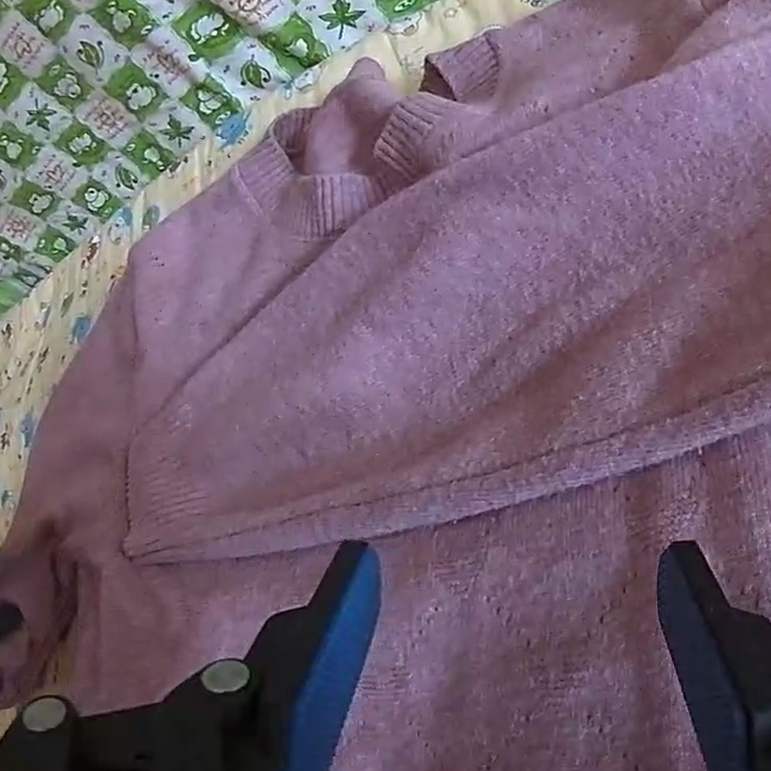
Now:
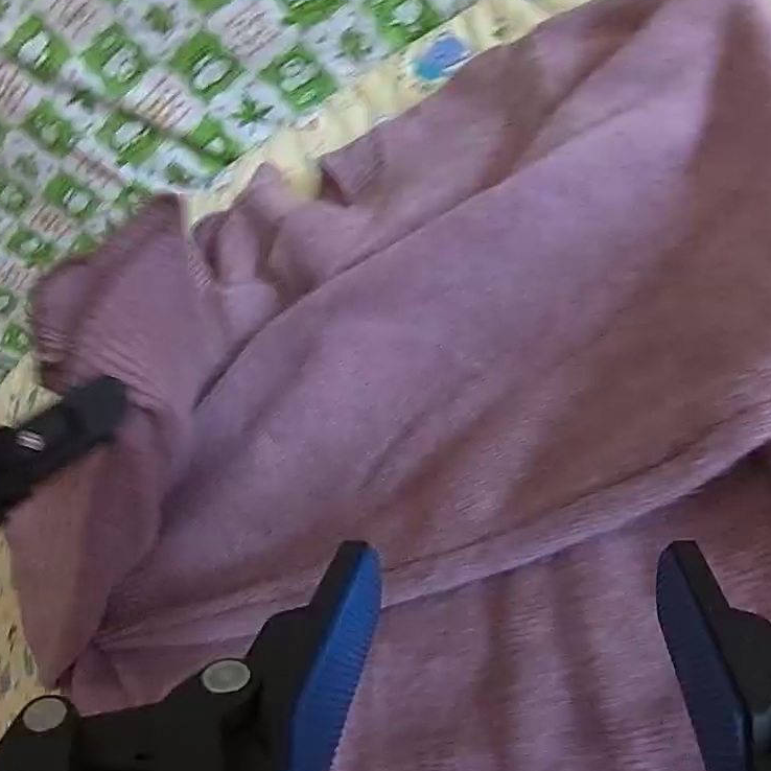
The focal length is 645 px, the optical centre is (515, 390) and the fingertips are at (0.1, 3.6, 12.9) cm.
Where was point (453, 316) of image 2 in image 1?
[591, 206]
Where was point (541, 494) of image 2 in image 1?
[697, 383]
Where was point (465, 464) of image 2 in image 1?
[604, 354]
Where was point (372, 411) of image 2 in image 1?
[489, 301]
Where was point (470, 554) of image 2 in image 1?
[612, 446]
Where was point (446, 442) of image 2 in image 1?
[578, 333]
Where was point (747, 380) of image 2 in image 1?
out of view
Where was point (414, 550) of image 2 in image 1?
[543, 443]
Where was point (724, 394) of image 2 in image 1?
out of view
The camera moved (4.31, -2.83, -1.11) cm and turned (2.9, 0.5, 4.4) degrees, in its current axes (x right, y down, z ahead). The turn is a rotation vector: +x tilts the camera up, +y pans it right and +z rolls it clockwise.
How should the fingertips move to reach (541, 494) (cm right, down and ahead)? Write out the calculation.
In image 1: (697, 383)
Lens distortion: small
Without the rotation = (697, 383) rotated by (-2.9, -0.5, -4.4) degrees = (691, 402)
Disparity in x = 691 - 541 = 150 px
Pixels from centre = 691 - 515 = 176 px
Depth = (focal length * move right - pixels from centre * move ahead) / disparity = (645 * 4.31 - 176 * (-1.11)) / 150 = (2779.95 - (-195.36)) / 150 = 2975.31 / 150 = 19.8 cm
Right of the camera = (x - centre x) * depth / focal length = (541 - 515) * 19.8 / 645 = 0.8 cm
Down from the camera = (y - centre y) * depth / focal length = (494 - 390) * 19.8 / 645 = 3.2 cm
From the fingertips = (right, down, depth) - fingertips = (0.8, 3.2, 19.8) - (0.1, 3.6, 12.9) = (0.7, -0.4, 6.9) cm
Between the fingers? no
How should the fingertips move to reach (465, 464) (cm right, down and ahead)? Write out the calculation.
In image 1: (604, 354)
Lens distortion: small
Without the rotation = (604, 354) rotated by (-2.9, -0.5, -4.4) degrees = (596, 380)
Disparity in x = 596 - 465 = 131 px
Pixels from centre = 596 - 515 = 81 px
Depth = (focal length * move right - pixels from centre * move ahead) / disparity = (645 * 4.31 - 81 * (-1.11)) / 131 = (2779.95 - (-89.91)) / 131 = 2869.86 / 131 = 21.9 cm
Right of the camera = (x - centre x) * depth / focal length = (465 - 515) * 21.9 / 645 = -1.7 cm
Down from the camera = (y - centre y) * depth / focal length = (464 - 390) * 21.9 / 645 = 2.5 cm
From the fingertips = (right, down, depth) - fingertips = (-1.7, 2.5, 21.9) - (0.1, 3.6, 12.9) = (-1.8, -1.1, 9.0) cm
Between the fingers? no
